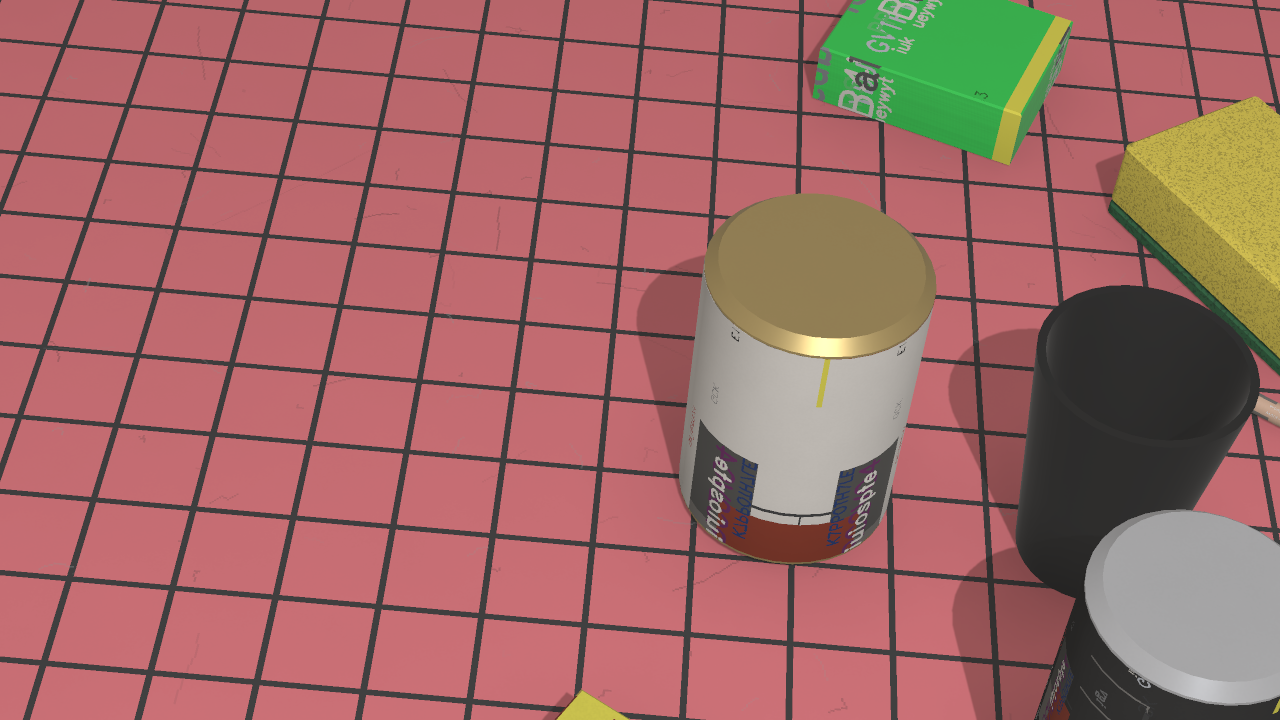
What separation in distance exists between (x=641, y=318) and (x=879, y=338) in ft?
0.554

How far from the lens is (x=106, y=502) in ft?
2.456

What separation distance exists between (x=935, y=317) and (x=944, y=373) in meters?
0.029

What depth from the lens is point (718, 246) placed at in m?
0.696

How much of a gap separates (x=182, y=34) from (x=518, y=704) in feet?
1.200

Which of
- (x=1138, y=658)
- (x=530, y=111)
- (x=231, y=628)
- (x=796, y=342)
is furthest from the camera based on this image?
(x=530, y=111)

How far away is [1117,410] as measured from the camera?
2.469 ft

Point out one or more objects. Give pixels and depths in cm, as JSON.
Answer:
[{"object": "cup", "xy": [1131, 388], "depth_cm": 74.6}]

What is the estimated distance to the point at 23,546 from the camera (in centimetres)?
73.3

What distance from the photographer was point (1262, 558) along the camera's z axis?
606mm

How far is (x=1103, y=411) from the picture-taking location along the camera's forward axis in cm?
75.3

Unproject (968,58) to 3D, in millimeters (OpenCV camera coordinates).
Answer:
(135, -124, 903)

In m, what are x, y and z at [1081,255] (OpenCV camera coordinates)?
(0.174, -0.041, 0.867)

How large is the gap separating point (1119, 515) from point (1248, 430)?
0.413ft

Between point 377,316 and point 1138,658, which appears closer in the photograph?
point 1138,658

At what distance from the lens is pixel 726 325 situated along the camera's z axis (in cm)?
68.3

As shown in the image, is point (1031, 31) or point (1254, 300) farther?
point (1031, 31)

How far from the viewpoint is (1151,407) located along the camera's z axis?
0.746 meters
